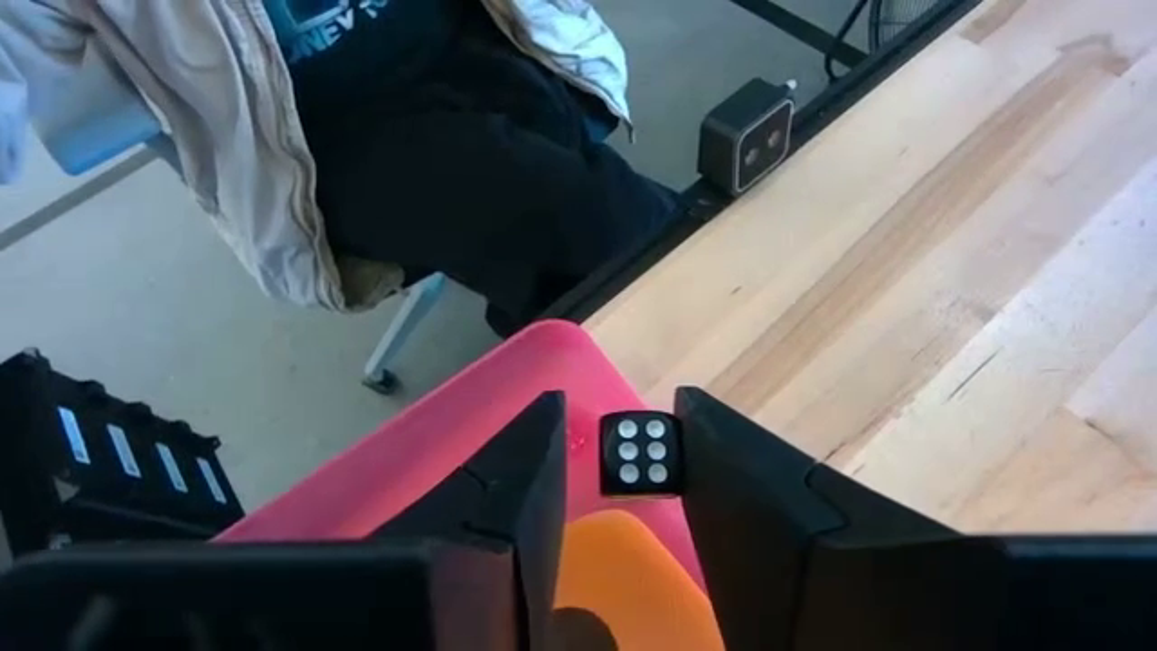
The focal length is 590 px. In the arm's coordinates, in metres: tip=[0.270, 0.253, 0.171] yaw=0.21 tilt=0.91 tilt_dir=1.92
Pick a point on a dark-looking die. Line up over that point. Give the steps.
Dark-looking die: pixel (642, 452)
Where the gripper would land: (632, 423)
Offset right in the picture ≈ 0.002 m
Offset up in the picture ≈ -0.008 m
Picture right, in the arm's axes = (cos(yaw), sin(yaw)) = (cos(0.21), sin(0.21)) = (0.978, 0.208)
Picture up, in the arm's axes = (-sin(yaw), cos(yaw)) = (-0.208, 0.978)
Move = offset right · picture right + offset up · picture up = 0.002 · (0.978, 0.208) + (-0.008) · (-0.208, 0.978) = (0.004, -0.007) m
Target = tip + move = (0.270, 0.253) + (0.004, -0.007) = (0.274, 0.246) m
Distance to move = √(0.004² + (-0.007)²) = 0.008 m
Lined up before the move (within 0.02 m)? 0.008 < 0.02, so yes
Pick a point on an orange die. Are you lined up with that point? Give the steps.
Orange die: pixel (615, 579)
Where the gripper would land: (632, 423)
Offset right in the picture ≈ -0.007 m
Offset up in the picture ≈ -0.023 m
Picture right, in the arm's axes = (cos(yaw), sin(yaw)) = (cos(0.21), sin(0.21)) = (0.978, 0.208)
Picture up, in the arm's axes = (-sin(yaw), cos(yaw)) = (-0.208, 0.978)
Move = offset right · picture right + offset up · picture up = -0.007 · (0.978, 0.208) + (-0.023) · (-0.208, 0.978) = (-0.002, -0.024) m
Target = tip + move = (0.270, 0.253) + (-0.002, -0.024) = (0.268, 0.229) m
Distance to move = √((-0.002)² + (-0.024)²) = 0.024 m
Lined up (within 0.02 m)? 0.024 ≥ 0.02, so no
